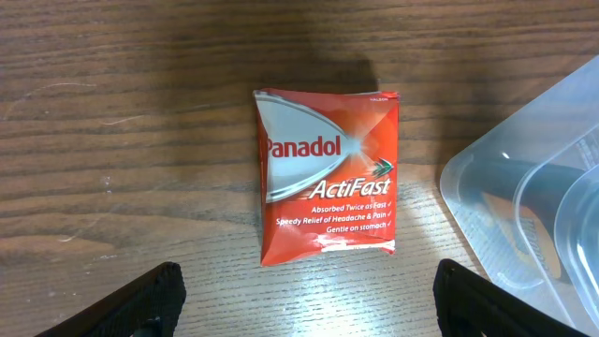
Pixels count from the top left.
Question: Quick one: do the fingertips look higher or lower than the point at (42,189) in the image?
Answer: lower

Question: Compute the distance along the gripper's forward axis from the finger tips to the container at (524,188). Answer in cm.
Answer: 9.8

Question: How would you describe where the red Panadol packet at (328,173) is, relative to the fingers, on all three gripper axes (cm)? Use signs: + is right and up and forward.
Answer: (1.3, 0.8, 5.5)

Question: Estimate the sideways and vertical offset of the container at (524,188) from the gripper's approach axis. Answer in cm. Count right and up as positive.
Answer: (14.4, -2.4)

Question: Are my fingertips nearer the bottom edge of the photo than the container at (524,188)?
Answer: yes

